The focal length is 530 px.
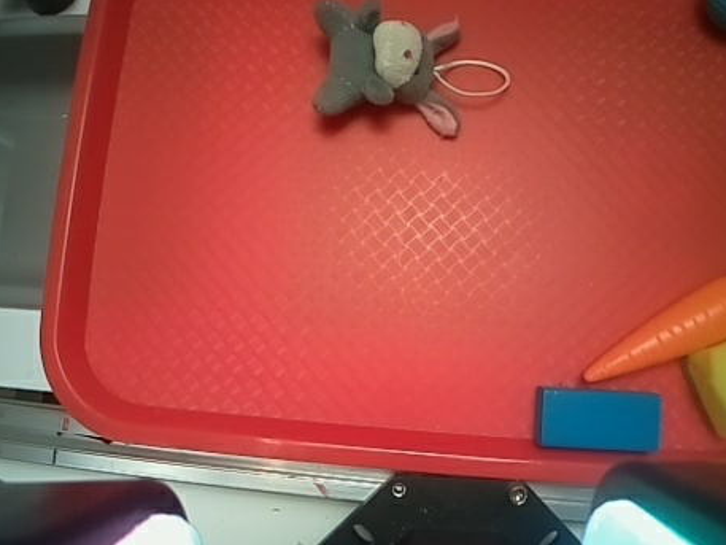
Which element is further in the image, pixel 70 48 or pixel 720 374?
pixel 70 48

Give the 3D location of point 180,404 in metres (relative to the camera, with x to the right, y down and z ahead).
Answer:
(-0.100, 0.071, 0.280)

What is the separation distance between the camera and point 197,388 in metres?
0.28

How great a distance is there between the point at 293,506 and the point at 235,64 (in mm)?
250

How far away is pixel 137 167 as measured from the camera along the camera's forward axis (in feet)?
1.00

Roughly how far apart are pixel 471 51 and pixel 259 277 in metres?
0.17

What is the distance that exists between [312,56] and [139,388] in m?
0.21

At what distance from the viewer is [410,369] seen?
0.894ft

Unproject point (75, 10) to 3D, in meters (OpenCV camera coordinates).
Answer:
(-0.186, -0.171, 0.341)

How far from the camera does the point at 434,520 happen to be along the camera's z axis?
0.801ft

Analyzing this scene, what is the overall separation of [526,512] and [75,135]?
31.5cm

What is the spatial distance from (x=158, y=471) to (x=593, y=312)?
25.1cm

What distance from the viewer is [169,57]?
1.027ft

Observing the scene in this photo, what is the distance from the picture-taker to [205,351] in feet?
0.93

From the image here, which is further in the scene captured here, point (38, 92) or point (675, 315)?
point (38, 92)

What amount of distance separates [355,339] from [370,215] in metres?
0.07

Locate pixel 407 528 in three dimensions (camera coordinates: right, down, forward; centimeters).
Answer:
(2.2, 12.5, 24.4)

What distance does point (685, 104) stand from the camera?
287mm

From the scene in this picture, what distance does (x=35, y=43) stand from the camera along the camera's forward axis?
13.69 inches

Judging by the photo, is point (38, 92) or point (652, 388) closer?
point (652, 388)

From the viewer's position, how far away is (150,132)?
306mm
